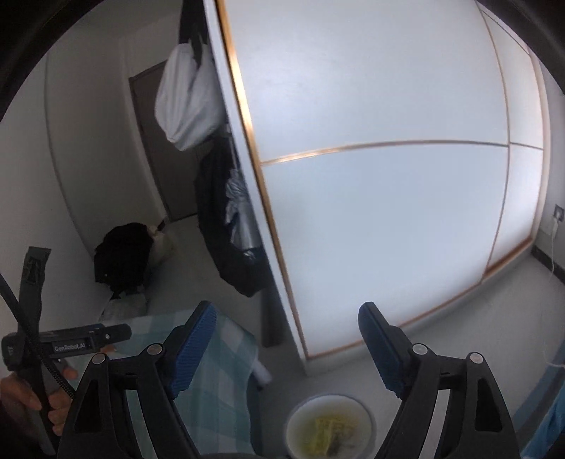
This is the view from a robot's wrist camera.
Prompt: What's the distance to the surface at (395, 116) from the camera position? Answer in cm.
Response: About 30.7 cm from the camera.

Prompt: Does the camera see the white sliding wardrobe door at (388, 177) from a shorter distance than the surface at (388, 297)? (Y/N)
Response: Y

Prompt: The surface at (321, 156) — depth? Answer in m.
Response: Somewhere near 0.328 m.

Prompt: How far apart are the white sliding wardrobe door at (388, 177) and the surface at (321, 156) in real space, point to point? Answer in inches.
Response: The distance is about 5.5 in.

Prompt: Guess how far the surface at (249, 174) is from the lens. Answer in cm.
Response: Depth: 32.2 cm.

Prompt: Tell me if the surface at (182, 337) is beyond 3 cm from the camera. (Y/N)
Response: Y

